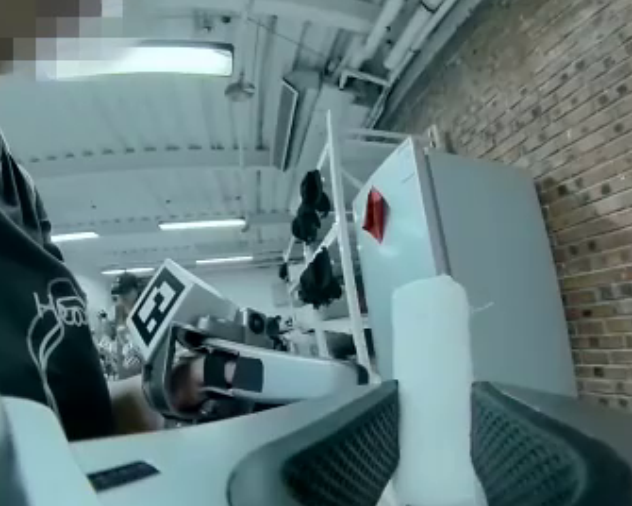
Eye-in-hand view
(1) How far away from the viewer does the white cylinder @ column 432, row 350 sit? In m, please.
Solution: 0.102 metres.
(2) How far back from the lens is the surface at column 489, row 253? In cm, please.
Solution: 74.2 centimetres.
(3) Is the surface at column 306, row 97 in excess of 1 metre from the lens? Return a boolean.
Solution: True
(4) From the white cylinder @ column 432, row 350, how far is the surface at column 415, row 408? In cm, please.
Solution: 2.4 centimetres.
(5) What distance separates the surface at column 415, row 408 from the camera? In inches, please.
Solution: 3.9 inches.
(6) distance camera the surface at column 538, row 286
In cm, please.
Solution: 76.8 centimetres.
